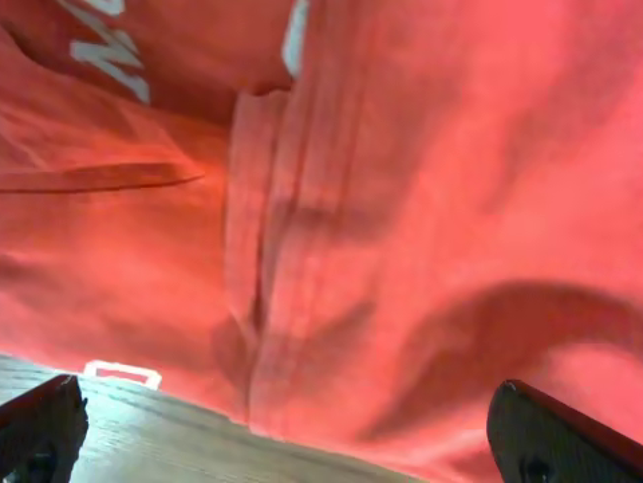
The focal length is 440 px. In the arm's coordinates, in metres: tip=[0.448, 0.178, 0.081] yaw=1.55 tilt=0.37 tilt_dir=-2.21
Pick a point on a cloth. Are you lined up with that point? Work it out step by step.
Cloth: pixel (405, 240)
Where the gripper would land: (347, 290)
Offset right in the image ≈ 0.021 m
Offset up in the image ≈ 0.020 m
Image right, in the arm's axes = (cos(yaw), sin(yaw)) = (cos(1.55), sin(1.55)) = (0.021, 1.000)
Image up, in the arm's axes = (-sin(yaw), cos(yaw)) = (-1.000, 0.021)
Move = offset right * image right + offset up * image up = 0.021 * (0.021, 1.000) + 0.020 * (-1.000, 0.021) = (-0.020, 0.021) m
New position = tip + move = (0.448, 0.178) + (-0.020, 0.021) = (0.428, 0.199) m
Length of the move = sqrt((-0.020)^2 + 0.021^2) = 0.029 m
Lined up (within 0.02 m)? 0.029 >= 0.02, so no
